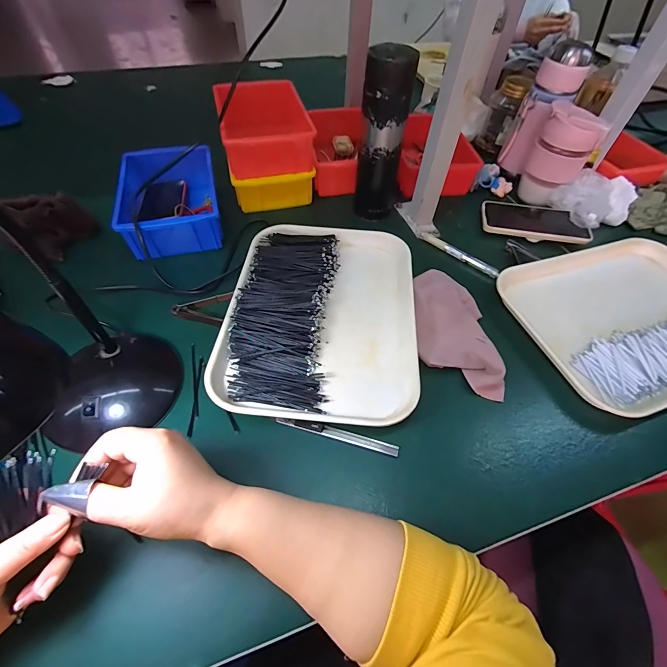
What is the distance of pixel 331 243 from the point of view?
0.49 metres

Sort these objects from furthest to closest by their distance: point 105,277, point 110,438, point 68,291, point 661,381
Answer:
point 105,277 → point 661,381 → point 68,291 → point 110,438

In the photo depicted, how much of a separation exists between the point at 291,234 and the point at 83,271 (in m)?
0.29

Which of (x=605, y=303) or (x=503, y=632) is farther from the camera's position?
(x=605, y=303)

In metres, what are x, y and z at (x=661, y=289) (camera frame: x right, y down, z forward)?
(0.460, -0.062, 0.479)

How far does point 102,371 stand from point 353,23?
2.230 feet

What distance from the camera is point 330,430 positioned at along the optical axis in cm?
35.0

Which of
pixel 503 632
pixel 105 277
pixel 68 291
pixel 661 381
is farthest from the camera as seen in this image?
pixel 105 277

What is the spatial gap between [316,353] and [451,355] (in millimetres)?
157

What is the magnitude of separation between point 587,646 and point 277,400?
0.50 meters

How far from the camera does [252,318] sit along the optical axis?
0.41 metres

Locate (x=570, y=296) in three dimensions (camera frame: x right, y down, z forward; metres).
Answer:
(0.330, -0.052, 0.475)

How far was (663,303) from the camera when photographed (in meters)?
0.47

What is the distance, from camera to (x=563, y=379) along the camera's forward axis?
40.4 centimetres

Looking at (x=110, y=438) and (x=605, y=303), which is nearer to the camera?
(x=110, y=438)

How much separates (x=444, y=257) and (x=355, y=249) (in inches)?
5.38

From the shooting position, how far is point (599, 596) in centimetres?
44.0

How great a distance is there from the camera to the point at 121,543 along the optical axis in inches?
11.35

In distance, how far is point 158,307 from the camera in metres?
0.44

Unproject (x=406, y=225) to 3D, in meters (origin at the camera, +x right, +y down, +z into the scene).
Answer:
(0.120, -0.178, 0.563)

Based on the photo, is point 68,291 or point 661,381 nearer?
point 68,291

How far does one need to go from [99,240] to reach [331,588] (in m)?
0.54

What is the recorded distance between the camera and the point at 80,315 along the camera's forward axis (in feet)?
1.10
